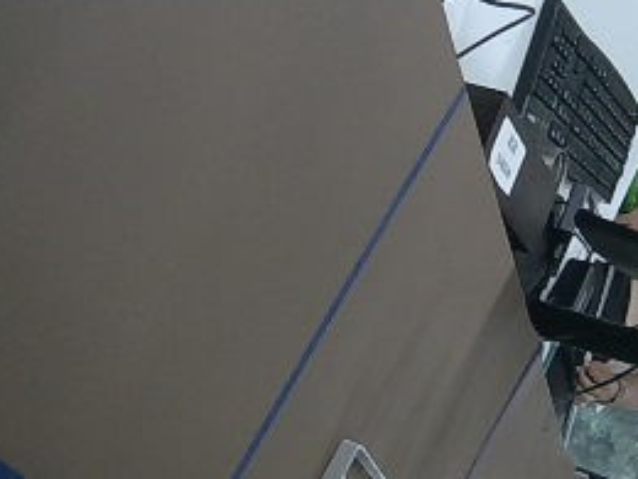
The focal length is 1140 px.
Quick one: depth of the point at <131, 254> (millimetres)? 556 mm
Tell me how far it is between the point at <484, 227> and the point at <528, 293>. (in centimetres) 36.9 cm
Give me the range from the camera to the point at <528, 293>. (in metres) 1.281 m
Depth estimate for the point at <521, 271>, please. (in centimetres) 124.4 cm
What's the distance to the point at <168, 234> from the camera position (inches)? 22.7 in
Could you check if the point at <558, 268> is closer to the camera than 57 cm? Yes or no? no
